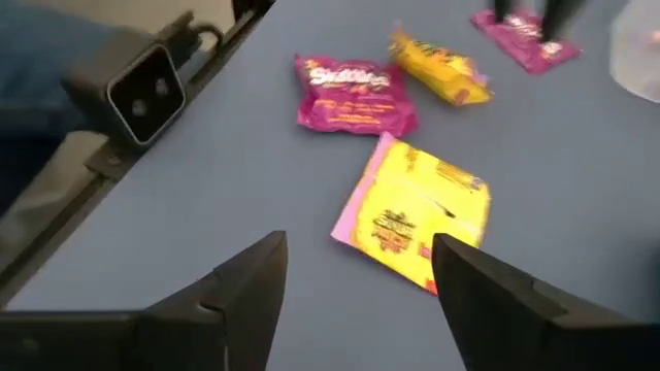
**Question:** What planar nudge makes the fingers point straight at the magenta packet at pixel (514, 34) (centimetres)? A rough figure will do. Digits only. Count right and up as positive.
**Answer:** (15, 8)

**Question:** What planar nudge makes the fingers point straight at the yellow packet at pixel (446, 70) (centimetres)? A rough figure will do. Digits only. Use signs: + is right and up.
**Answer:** (6, 5)

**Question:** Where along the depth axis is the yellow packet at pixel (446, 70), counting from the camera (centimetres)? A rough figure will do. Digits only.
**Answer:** 22

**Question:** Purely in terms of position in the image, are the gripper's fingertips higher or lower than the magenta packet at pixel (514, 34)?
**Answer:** lower

